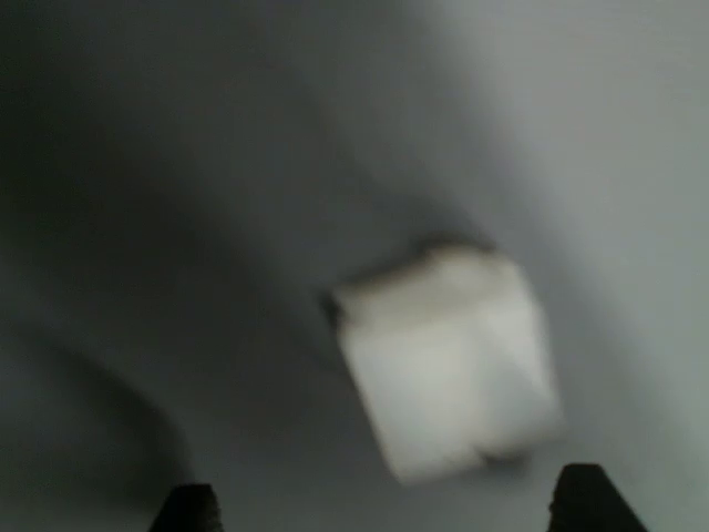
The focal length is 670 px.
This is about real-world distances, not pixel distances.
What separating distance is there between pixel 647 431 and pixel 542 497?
0.023 meters

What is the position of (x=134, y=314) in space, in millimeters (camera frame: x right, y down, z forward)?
(-33, 7, 101)

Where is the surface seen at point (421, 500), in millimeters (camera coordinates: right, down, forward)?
(12, 43, 124)

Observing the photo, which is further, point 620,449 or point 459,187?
point 620,449

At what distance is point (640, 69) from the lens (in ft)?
0.294

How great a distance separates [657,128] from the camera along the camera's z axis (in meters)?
0.093

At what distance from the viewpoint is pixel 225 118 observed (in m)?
0.087

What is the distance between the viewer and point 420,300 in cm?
10.1

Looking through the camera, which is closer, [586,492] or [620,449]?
[586,492]

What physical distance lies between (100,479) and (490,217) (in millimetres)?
78

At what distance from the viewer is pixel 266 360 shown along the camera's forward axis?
107mm

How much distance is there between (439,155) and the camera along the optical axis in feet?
0.305

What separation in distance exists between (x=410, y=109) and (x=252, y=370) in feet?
0.158

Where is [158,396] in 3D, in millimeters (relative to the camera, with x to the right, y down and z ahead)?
(-32, 21, 108)

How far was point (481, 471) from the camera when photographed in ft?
0.400

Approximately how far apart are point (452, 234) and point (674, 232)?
0.033 meters

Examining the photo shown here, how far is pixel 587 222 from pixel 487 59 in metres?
0.029

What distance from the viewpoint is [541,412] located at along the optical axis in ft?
0.380

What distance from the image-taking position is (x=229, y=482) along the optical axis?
11.7 centimetres

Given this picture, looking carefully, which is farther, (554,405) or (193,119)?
(554,405)

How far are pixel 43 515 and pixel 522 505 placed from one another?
0.280 ft
